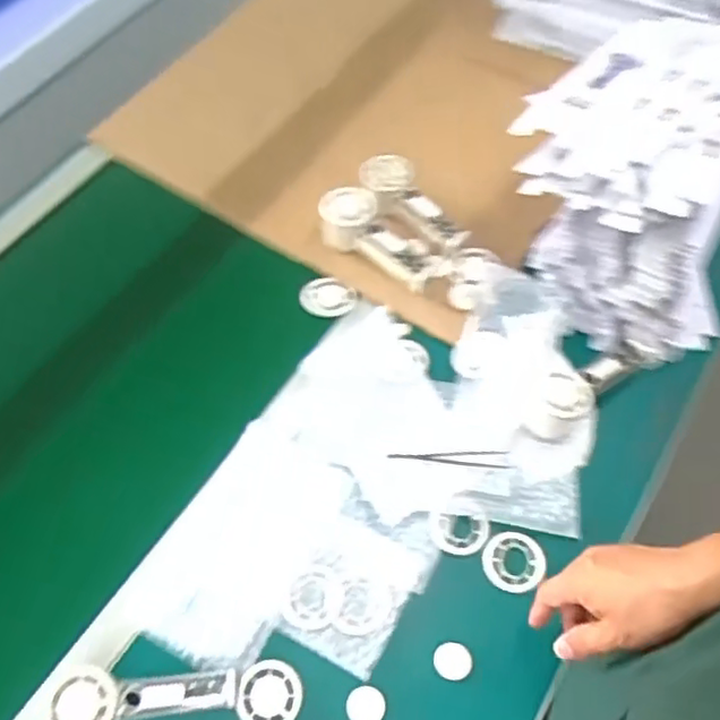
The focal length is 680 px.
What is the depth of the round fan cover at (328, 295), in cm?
82.0
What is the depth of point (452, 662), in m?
0.63
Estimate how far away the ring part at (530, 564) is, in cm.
67.4
